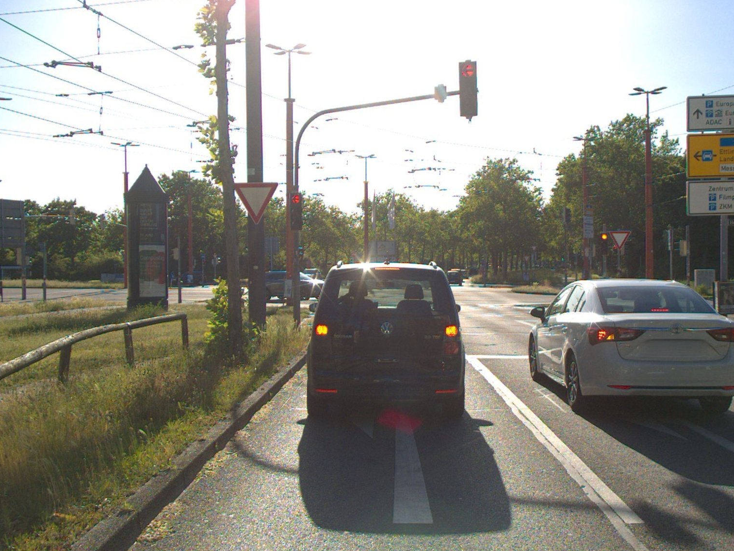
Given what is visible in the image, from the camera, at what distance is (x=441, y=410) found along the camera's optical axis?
8760 mm

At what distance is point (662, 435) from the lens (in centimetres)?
750

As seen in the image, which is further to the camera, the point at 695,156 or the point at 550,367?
the point at 695,156

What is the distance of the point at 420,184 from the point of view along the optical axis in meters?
36.8

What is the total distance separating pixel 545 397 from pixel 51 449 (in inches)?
241

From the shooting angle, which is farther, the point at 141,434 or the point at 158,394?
the point at 158,394

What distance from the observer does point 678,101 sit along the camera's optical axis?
22072 mm

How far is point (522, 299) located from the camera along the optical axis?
43.1 m

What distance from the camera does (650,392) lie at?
8.04m

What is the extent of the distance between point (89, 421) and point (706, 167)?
65.2 feet

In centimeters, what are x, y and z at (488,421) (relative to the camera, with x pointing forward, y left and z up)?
(820, -128, -146)

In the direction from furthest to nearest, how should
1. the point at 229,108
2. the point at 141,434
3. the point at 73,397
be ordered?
the point at 229,108 > the point at 73,397 > the point at 141,434

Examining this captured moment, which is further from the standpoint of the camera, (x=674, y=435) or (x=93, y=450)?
(x=674, y=435)

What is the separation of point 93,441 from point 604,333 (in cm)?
505

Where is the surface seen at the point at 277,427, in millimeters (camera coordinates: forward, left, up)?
(7832, 889, -1440)

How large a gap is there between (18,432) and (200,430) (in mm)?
1639

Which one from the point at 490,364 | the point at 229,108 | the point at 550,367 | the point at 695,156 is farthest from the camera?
the point at 695,156

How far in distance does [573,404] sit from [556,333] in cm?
102

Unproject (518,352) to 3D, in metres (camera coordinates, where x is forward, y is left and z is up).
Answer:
(15.46, -3.01, -1.46)

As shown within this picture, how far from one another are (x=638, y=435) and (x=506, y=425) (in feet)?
4.26

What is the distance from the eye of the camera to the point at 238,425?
7465 mm

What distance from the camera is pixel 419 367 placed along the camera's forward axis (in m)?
7.97

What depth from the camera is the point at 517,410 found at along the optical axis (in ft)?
28.5
